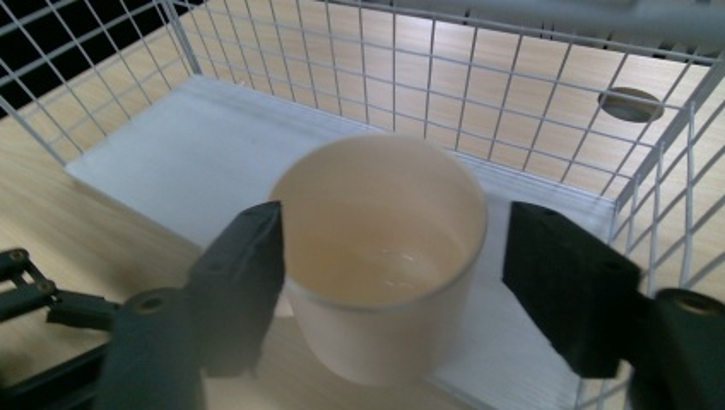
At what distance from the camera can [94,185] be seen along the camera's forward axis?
0.292 metres

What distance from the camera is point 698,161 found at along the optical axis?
276 mm

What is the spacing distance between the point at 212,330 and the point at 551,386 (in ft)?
0.570

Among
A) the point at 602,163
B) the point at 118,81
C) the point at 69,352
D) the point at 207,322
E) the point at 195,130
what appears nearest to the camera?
the point at 207,322

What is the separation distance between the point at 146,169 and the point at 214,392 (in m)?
0.188

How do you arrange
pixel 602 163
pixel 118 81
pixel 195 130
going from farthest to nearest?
pixel 118 81 → pixel 195 130 → pixel 602 163

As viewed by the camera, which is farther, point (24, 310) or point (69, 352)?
point (69, 352)

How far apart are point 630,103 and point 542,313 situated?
352mm

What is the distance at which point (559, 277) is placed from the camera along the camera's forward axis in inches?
3.09

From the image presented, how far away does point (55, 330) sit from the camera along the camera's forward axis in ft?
0.756

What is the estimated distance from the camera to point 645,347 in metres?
0.065

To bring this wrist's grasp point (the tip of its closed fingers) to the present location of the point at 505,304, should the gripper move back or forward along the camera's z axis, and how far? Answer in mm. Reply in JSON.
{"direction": "forward", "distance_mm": 94}

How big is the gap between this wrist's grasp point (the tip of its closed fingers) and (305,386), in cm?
13.1

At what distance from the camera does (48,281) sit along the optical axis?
0.197m

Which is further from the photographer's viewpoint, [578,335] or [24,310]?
[24,310]

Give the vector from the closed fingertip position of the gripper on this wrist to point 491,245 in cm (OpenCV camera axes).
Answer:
(7.2, 1.9, 11.9)

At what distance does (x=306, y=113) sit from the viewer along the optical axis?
0.331 m

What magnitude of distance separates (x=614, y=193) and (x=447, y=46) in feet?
0.785

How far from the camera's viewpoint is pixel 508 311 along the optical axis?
0.204 m

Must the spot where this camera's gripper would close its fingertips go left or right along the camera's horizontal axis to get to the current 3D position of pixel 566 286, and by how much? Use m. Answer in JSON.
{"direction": "right", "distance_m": 0.034}

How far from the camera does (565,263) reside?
77mm

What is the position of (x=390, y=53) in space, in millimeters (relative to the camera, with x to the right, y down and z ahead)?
(32, -165, 405)

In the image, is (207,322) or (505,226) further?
(505,226)

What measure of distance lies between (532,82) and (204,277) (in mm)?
371

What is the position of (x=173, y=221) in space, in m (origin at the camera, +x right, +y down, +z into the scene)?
(-0.133, 0.012, 0.261)

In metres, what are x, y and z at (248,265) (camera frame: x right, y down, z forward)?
(-0.023, 0.012, 0.075)
